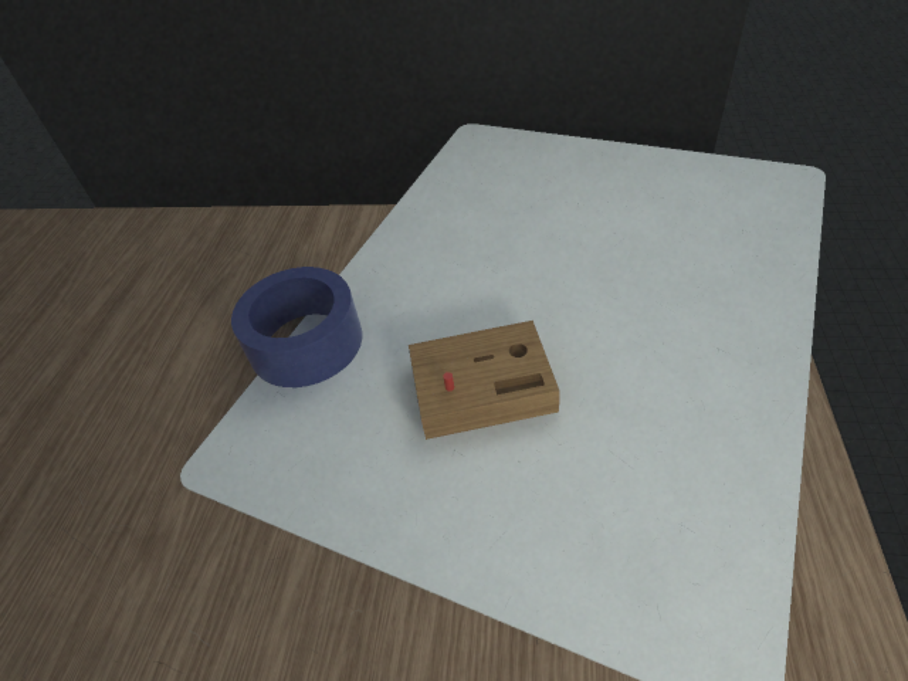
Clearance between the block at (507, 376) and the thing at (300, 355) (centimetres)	5.5
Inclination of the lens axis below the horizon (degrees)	47
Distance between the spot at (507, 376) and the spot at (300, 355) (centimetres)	17.3
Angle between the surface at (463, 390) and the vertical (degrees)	90
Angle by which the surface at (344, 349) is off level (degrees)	90
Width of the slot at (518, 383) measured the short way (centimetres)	1.3
